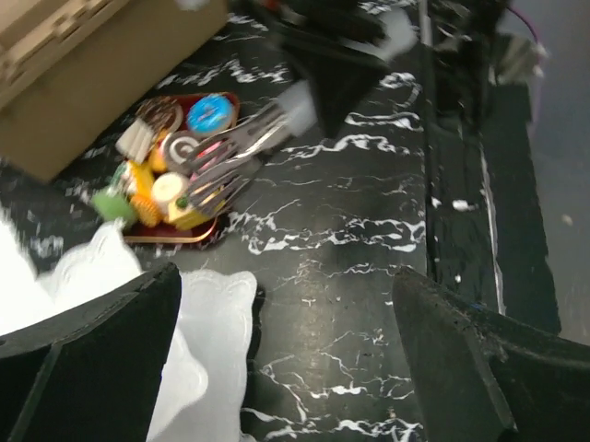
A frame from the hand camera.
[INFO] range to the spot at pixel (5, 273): 24 cm
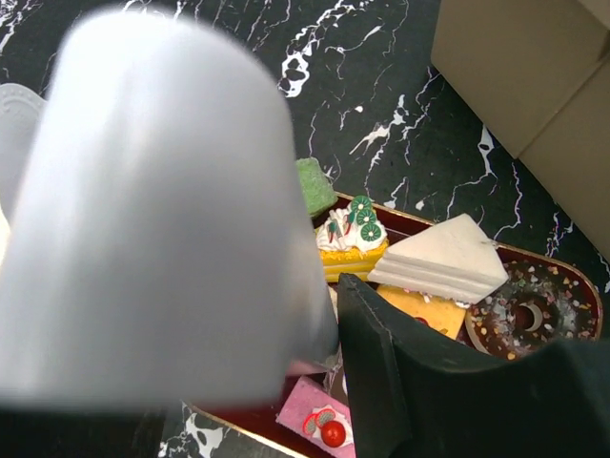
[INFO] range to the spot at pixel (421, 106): 32 cm
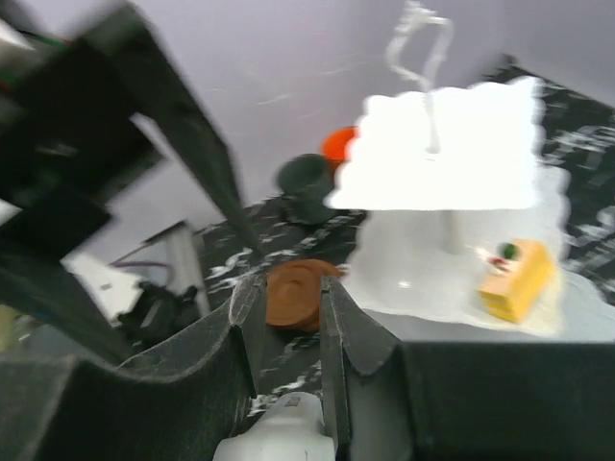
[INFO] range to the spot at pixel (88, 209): 22 cm
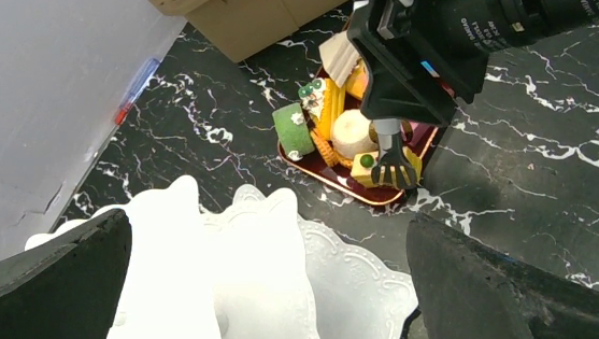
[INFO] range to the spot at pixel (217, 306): 40 cm
